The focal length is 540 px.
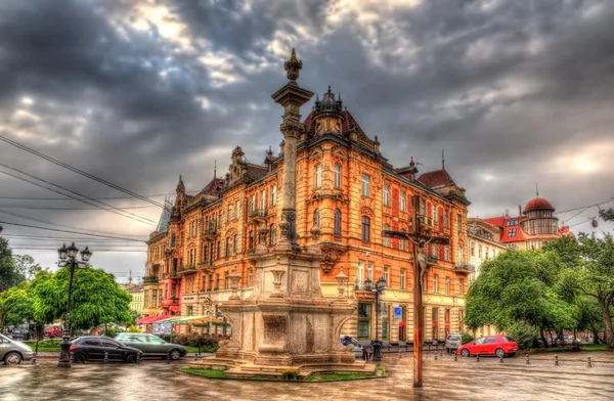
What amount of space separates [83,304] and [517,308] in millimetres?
32954

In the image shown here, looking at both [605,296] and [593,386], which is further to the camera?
[605,296]

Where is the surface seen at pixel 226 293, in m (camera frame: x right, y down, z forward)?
(-8.40, 9.69, 56.12)

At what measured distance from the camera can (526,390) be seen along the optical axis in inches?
640

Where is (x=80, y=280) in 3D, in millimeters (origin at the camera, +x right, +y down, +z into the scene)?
(-17823, 6316, 42188)

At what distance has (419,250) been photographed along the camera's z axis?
55.7 feet

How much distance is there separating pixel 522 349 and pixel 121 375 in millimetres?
30662

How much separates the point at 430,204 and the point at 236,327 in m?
37.2

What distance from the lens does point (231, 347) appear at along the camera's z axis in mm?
20781

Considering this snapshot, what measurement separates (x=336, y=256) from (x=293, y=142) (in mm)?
20511

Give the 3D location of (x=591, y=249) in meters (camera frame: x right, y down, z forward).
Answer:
(23.55, 4.02, 44.34)

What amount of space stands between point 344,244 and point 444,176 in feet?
78.1

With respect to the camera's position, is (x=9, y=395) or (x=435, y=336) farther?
(x=435, y=336)

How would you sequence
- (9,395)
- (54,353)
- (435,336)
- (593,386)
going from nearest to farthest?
(9,395), (593,386), (54,353), (435,336)

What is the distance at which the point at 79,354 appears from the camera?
26266mm

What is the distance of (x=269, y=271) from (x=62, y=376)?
26.2ft

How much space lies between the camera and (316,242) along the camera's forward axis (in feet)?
71.7

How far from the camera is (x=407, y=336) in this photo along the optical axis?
48.2 m

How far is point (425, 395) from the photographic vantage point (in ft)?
47.7

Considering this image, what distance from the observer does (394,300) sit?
47250 millimetres

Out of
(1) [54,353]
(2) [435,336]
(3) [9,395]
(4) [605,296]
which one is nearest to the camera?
(3) [9,395]

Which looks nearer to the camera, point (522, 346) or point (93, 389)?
point (93, 389)

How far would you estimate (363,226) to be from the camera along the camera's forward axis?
44469 mm
